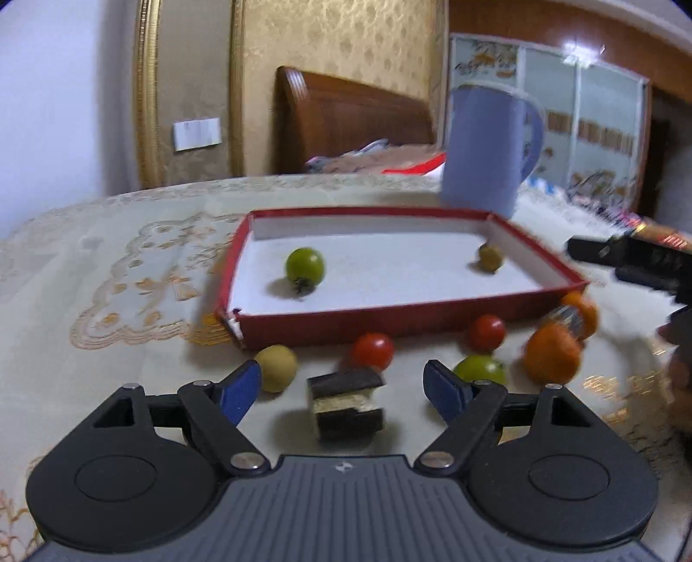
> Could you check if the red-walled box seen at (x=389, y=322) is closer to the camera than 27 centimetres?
Yes.
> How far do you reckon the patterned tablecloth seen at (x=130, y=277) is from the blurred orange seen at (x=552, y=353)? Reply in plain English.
Approximately 37.2 centimetres.
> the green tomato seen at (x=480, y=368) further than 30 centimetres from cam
No.
